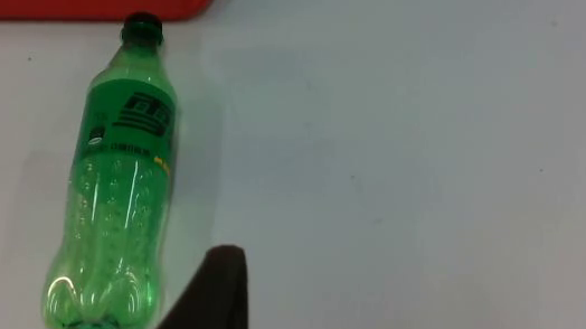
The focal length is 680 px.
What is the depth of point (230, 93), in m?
0.52
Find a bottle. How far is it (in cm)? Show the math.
Pixel: (102, 290)
Edge pixels: (71, 170), (169, 192)
Apparent size = √((169 - 71)² + (192 - 170)²) = 100 px
Real size ≈ 6.0 cm
Distance = focal length × real size / apparent size = 680 × 6.0 / 100 = 40.8 cm
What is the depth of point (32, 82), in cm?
53.4
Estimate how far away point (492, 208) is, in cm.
45.0
